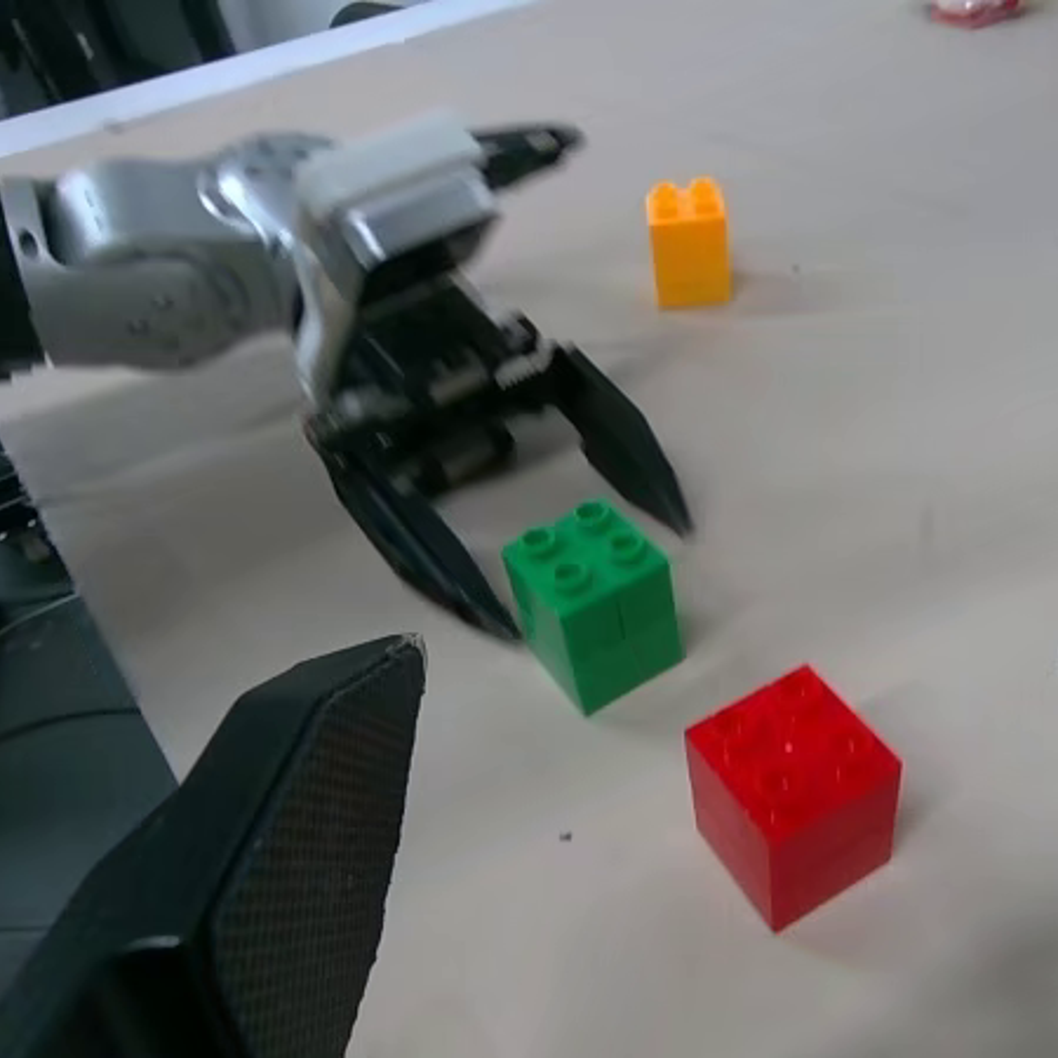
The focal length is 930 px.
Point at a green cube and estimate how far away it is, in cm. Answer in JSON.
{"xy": [591, 586], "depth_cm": 21.6}
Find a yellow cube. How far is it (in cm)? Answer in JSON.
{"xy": [685, 217], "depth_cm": 35.7}
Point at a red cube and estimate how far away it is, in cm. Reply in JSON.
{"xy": [791, 774], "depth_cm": 17.2}
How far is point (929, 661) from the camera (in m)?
0.223
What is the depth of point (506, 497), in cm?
29.4
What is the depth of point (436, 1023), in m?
0.177
